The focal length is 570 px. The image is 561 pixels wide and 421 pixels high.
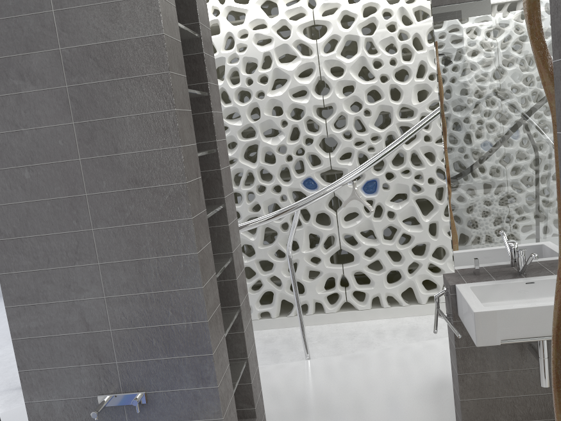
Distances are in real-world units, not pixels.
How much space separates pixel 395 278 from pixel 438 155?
1.67 m

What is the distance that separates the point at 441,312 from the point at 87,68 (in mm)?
1872

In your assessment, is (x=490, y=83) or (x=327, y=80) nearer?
(x=490, y=83)

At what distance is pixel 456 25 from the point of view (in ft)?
8.47

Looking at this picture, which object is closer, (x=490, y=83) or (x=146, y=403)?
(x=146, y=403)

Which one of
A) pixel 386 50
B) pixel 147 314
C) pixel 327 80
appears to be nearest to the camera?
pixel 147 314

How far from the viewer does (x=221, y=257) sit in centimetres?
273

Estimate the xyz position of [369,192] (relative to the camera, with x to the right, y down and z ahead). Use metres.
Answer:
(0.79, -0.16, 5.01)

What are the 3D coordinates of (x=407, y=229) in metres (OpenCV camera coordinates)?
(1.13, 0.17, 5.01)

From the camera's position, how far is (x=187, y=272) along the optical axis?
2.15 m

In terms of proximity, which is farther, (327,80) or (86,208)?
(327,80)

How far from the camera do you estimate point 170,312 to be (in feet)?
7.18

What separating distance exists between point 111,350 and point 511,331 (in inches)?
62.5

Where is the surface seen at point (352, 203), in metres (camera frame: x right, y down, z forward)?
(0.64, -0.07, 5.02)

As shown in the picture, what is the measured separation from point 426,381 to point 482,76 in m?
1.93

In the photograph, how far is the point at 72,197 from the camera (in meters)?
2.16

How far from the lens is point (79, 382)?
7.47 ft

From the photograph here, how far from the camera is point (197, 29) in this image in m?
2.58

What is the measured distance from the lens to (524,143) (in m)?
2.63

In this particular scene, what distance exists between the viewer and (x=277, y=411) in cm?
342

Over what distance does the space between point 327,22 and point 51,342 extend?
3560 mm

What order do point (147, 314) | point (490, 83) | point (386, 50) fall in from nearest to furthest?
1. point (147, 314)
2. point (490, 83)
3. point (386, 50)

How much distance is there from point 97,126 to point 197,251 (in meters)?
0.58
